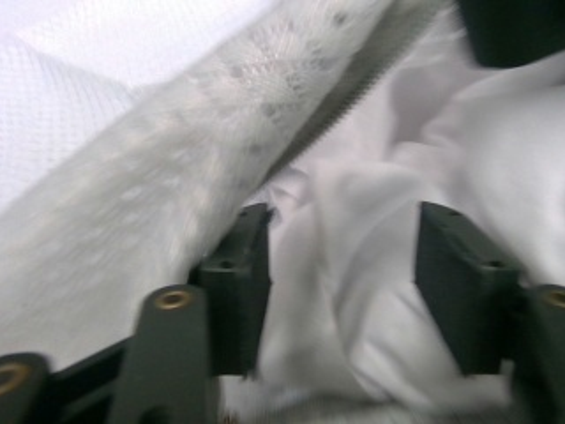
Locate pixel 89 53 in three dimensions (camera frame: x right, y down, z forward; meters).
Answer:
(-0.115, -0.094, 0.234)

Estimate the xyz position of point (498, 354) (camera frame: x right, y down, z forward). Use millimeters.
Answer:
(41, 27, 69)

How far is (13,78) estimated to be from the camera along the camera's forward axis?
22.8cm

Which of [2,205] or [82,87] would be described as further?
[82,87]

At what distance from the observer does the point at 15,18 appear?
26.4 cm

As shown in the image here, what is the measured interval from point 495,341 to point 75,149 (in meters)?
0.194

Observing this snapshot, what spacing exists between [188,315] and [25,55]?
0.814 feet

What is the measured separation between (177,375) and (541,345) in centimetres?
5.4

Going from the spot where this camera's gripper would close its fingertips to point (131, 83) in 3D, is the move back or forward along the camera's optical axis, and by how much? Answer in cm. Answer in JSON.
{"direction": "forward", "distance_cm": 10.2}

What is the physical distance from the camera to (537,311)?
2.39 inches

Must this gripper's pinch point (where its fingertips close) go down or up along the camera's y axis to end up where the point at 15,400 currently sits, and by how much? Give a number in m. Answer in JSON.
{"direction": "down", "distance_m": 0.018}

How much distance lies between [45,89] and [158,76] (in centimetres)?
6.4

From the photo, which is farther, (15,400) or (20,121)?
(20,121)

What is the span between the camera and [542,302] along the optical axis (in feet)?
0.207

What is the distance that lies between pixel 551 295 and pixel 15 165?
0.718 feet

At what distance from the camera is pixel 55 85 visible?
0.221 metres

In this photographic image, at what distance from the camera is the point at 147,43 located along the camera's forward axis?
234 millimetres

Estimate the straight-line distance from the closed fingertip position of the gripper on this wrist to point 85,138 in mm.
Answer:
146

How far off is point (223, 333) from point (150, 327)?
0.016 m

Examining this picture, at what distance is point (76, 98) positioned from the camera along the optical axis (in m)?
0.213

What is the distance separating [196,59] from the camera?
22.1cm

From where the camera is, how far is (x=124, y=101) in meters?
0.207

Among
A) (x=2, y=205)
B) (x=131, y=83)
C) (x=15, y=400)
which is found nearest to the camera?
(x=15, y=400)

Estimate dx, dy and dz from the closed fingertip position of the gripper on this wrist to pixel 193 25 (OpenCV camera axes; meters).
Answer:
(-0.071, -0.123, 0.126)

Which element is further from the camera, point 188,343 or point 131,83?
point 131,83

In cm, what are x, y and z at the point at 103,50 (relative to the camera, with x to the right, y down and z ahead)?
(-10.7, -9.7, 23.4)

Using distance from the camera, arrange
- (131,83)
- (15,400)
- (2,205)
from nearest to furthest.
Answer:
(15,400) → (2,205) → (131,83)
